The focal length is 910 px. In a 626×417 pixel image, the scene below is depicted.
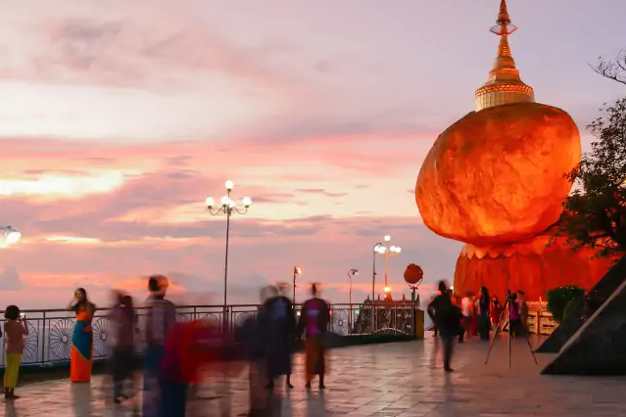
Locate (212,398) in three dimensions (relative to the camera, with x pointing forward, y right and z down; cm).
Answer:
(818, -92, 173)

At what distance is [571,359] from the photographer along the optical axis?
16.5m

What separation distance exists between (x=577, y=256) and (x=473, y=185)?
6.02m

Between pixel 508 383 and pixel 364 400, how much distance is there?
11.8 ft

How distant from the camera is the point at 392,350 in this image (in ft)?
78.8

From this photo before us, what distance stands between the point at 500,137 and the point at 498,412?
34.6m

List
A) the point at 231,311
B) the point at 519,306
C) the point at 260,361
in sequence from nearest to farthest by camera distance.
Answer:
the point at 260,361 → the point at 231,311 → the point at 519,306

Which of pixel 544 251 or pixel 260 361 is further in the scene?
pixel 544 251

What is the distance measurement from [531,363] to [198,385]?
1292 cm

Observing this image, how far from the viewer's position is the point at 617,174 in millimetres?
26973

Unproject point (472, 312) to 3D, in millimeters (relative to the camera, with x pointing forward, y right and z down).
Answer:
(31375, 5483, 3591)

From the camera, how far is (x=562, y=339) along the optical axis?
2280cm

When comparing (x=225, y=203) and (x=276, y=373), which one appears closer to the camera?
(x=276, y=373)

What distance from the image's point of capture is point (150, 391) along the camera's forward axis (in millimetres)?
7976

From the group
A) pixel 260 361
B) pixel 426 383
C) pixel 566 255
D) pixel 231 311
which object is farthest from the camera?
pixel 566 255

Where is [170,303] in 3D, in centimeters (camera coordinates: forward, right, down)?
(791, -125, 84)

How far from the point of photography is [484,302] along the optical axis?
29.7 m

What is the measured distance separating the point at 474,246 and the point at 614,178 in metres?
21.0

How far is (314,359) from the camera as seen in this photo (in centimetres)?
1458

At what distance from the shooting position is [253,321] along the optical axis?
11122 mm

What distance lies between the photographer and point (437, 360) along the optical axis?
20630 mm

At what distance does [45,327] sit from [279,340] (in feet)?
19.6

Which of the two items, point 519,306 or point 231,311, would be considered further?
point 519,306
